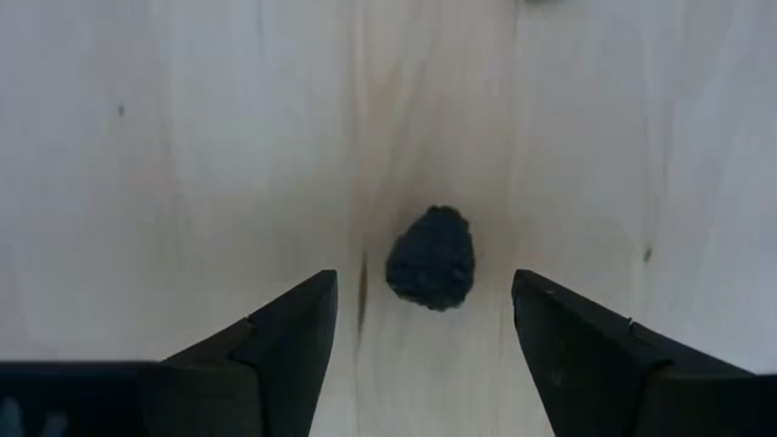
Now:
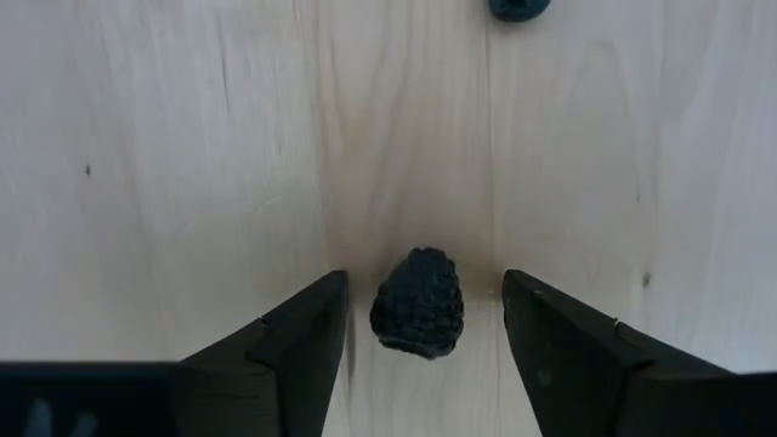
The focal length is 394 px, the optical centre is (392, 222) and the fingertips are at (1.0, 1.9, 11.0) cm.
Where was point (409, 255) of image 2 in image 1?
[427, 212]
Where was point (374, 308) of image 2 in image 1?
[390, 259]
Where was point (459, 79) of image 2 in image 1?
[485, 49]
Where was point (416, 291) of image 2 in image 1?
[430, 246]
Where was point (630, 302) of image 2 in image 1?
[631, 274]
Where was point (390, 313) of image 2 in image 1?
[404, 266]
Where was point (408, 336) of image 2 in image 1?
[422, 285]
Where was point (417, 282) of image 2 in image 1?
[431, 238]
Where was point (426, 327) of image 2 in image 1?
[439, 277]
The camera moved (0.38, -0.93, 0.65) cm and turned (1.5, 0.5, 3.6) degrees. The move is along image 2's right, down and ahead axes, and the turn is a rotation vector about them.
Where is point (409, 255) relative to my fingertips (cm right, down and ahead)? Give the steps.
Match in image 1: (427, 212)
Lens distortion: small
Corrected for the turn = (427, 212) rotated by (-1.5, -0.5, -3.6) degrees = (423, 220)
Disparity in y = 220 - 255 = -35 px
Pixels from centre = 220 - 222 = -2 px
Depth = (focal length × move down - pixels from centre × move ahead) / disparity = (394 × (-0.93) - (-2) × 0.65) / (-35) = (-366.42 - (-1.3)) / (-35) = -365.12 / (-35) = 10.4 cm
Right of the camera = (x - centre x) × depth / focal length = (409 - 392) × 10.4 / 394 = 0.4 cm
Down from the camera = (y - centre y) × depth / focal length = (255 - 222) × 10.4 / 394 = 0.9 cm
Offset = (right, down, depth) - fingertips = (0.4, 0.9, 10.4) - (1.0, 1.9, 11.0) = (-0.6, -1.0, -0.6) cm
If I closed now, would that point be between the fingertips? maybe
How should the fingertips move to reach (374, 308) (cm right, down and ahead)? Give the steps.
Match in image 1: (390, 259)
Lens distortion: small
Corrected for the turn = (390, 259) rotated by (-1.5, -0.5, -3.6) degrees = (389, 270)
Disparity in y = 270 - 308 = -38 px
Pixels from centre = 270 - 222 = 48 px
Depth = (focal length × move down - pixels from centre × move ahead) / disparity = (394 × (-0.93) - 48 × 0.65) / (-38) = (-366.42 - 31.2) / (-38) = -397.62 / (-38) = 10.5 cm
Right of the camera = (x - centre x) × depth / focal length = (374 - 392) × 10.5 / 394 = -0.5 cm
Down from the camera = (y - centre y) × depth / focal length = (308 - 222) × 10.5 / 394 = 2.3 cm
Offset = (right, down, depth) - fingertips = (-0.5, 2.3, 10.5) - (1.0, 1.9, 11.0) = (-1.5, 0.4, -0.5) cm
If I closed now, would that point be between the fingertips? yes
